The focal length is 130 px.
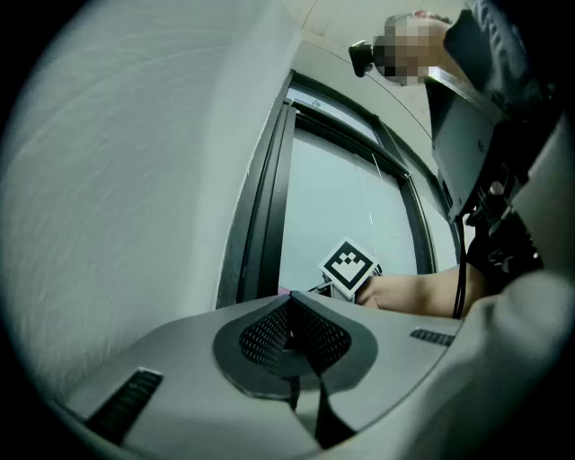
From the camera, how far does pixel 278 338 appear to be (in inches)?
3.46

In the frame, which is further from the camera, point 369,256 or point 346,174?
point 346,174

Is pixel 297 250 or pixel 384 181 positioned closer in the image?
pixel 297 250

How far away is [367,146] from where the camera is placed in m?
0.566

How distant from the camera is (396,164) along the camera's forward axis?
62.3cm

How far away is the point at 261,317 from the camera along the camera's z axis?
72 millimetres

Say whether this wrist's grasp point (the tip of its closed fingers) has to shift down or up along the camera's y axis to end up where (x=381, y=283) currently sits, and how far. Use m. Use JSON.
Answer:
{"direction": "down", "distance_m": 0.029}

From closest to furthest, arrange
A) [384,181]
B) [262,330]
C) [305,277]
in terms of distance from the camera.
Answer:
1. [262,330]
2. [305,277]
3. [384,181]

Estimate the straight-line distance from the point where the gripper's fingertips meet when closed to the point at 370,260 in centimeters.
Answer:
12.4

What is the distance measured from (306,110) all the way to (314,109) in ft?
0.109

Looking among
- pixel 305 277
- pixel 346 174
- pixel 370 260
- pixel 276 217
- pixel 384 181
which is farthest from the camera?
pixel 384 181

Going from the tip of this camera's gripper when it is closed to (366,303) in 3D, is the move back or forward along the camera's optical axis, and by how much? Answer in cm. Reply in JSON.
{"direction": "forward", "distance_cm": 7.0}

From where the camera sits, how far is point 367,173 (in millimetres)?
611

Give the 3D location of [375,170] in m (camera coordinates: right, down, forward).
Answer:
(0.488, -0.340, 0.656)

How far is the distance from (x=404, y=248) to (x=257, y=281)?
0.710 meters

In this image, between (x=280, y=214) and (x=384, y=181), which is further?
(x=384, y=181)

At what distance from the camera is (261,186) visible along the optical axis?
287mm

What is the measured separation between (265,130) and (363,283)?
0.425 metres

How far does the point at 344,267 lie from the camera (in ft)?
0.594

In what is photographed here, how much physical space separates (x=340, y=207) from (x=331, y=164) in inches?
8.05

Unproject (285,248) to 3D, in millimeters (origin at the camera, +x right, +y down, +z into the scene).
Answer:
(-9, 47, 346)

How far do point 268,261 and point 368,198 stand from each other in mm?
539

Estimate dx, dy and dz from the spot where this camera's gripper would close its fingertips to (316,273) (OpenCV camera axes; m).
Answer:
(0.067, 0.065, 0.244)

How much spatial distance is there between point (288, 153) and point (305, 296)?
0.347 meters

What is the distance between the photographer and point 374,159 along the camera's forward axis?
1.961 feet

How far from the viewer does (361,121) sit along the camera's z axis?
916 mm

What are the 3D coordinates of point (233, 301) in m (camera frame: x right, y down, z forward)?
(-0.087, 0.112, 0.189)
